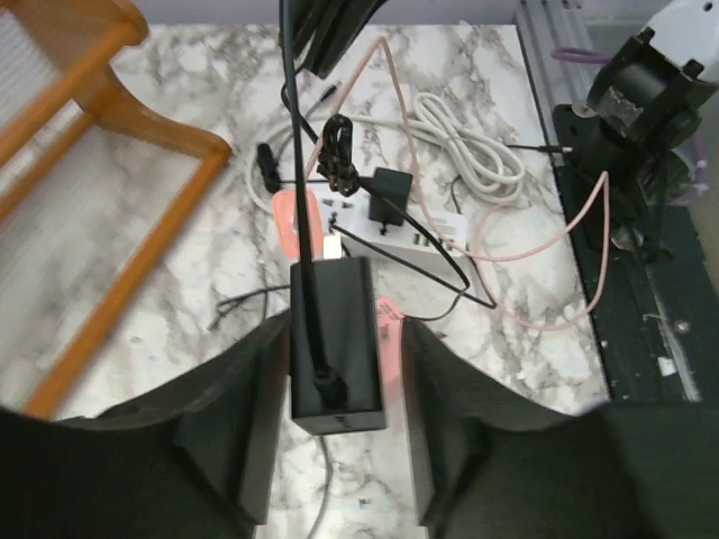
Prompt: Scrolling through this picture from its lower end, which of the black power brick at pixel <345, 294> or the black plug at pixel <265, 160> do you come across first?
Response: the black power brick

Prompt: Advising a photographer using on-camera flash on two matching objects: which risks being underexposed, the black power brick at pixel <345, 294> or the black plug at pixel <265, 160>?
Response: the black plug

